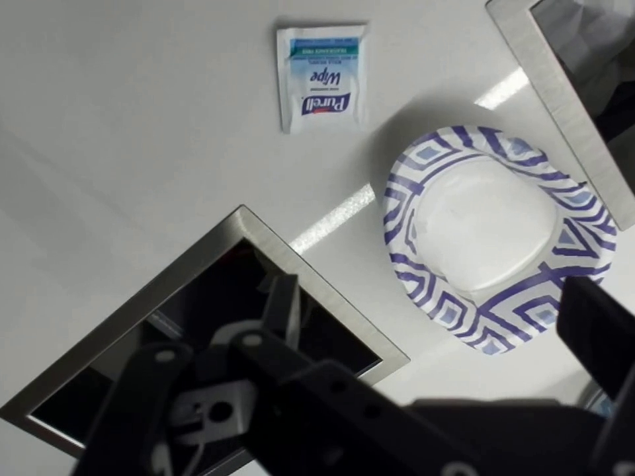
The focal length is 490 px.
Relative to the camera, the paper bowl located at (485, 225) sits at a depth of 328 mm.
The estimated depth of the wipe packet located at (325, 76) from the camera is 276 mm.
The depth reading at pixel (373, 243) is 335 mm.
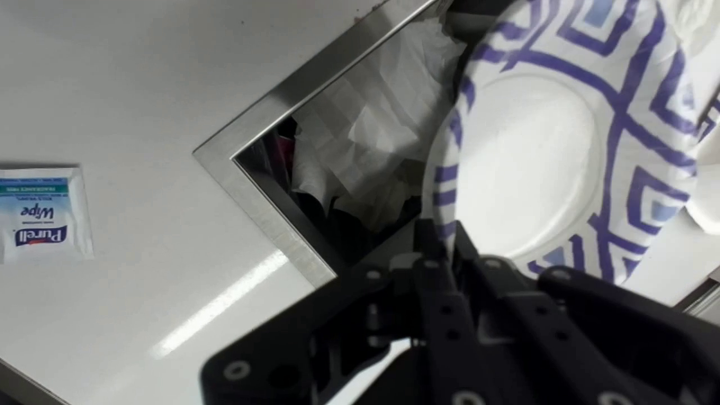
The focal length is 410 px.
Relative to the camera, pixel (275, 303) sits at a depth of 303 mm.
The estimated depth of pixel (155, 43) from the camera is 236 mm.
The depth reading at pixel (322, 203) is 450 mm.
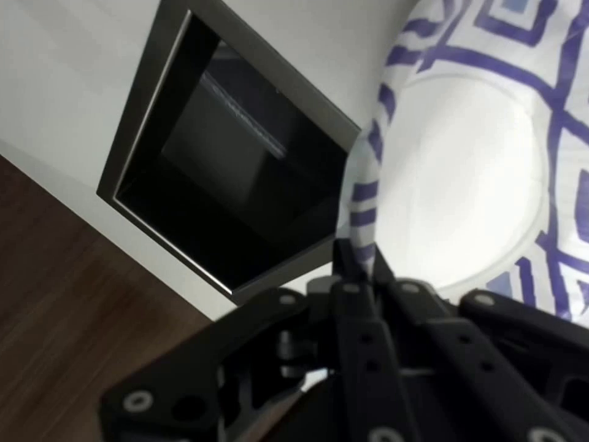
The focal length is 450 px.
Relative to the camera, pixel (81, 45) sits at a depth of 295 mm.
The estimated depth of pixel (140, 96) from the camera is 304 mm.
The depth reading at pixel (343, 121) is 237 mm.
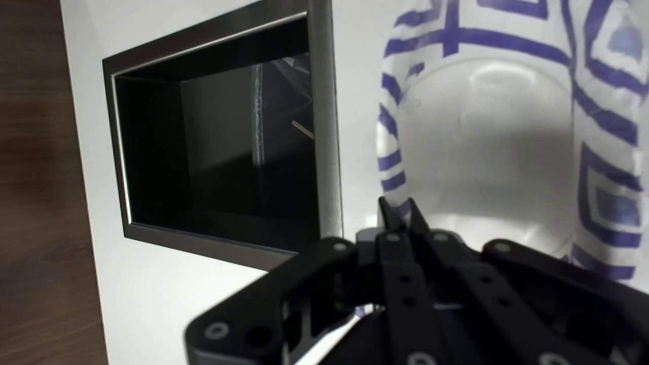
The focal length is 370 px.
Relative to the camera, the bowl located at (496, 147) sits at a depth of 176 mm.
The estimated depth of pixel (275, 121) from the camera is 545 mm.
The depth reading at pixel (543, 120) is 165 mm.
